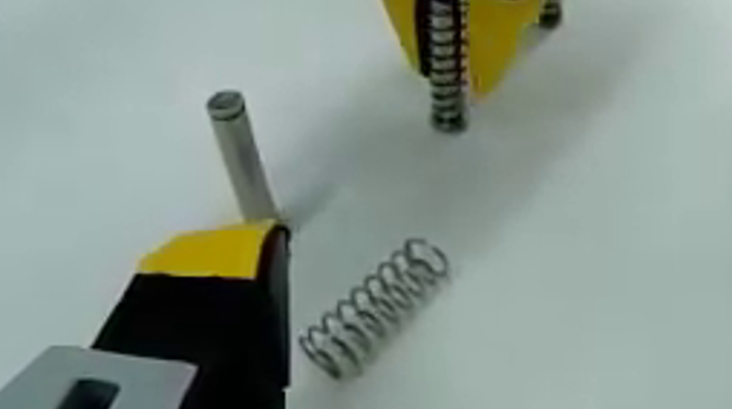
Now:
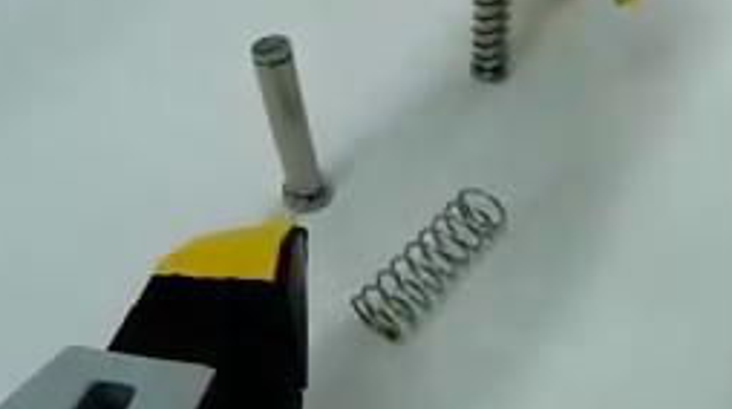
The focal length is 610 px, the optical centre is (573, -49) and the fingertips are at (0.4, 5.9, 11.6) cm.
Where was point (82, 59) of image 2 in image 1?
[69, 94]
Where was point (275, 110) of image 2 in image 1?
[232, 160]
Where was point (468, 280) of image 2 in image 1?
[413, 325]
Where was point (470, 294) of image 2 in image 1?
[417, 337]
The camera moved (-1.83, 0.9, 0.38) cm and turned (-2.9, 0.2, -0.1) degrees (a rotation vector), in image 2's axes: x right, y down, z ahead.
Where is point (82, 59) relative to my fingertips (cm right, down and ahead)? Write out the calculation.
In image 1: (69, 94)
Lens distortion: too large to triangulate
Depth by eye ~ 20.9 cm
Right of the camera ~ -22.5 cm
Down from the camera ~ 4.9 cm
From the fingertips = (right, down, depth) - fingertips = (-22.5, 4.9, 20.9) - (0.4, 5.9, 11.6) = (-22.9, -1.0, 9.3) cm
Would closing now pinch that exact spot? no
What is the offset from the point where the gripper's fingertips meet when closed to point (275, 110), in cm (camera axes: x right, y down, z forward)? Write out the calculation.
In image 1: (232, 160)
Lens distortion: too large to triangulate
Depth by eye ~ 14.8 cm
Right of the camera ~ -8.1 cm
Down from the camera ~ 4.3 cm
From the fingertips = (right, down, depth) - fingertips = (-8.1, 4.3, 14.8) - (0.4, 5.9, 11.6) = (-8.5, -1.6, 3.2) cm
Would closing now pinch that exact spot? no
